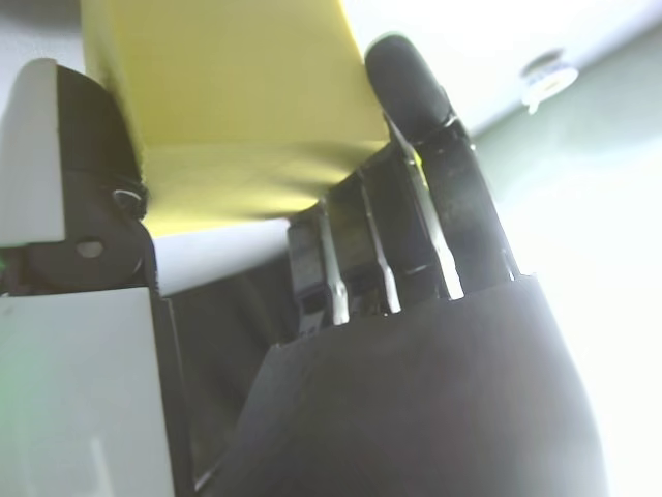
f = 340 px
In this picture, how far from the camera is pixel <513, 213>? Round it. Tell me briefly.
=> The depth is 0.43 m.
In this picture, how far from the camera is pixel <631, 135>? Round it. Tell me briefly.
=> The depth is 0.33 m.
In this picture, how far from the camera is pixel <569, 196>? Round it. Tell me briefly.
=> The depth is 0.38 m.
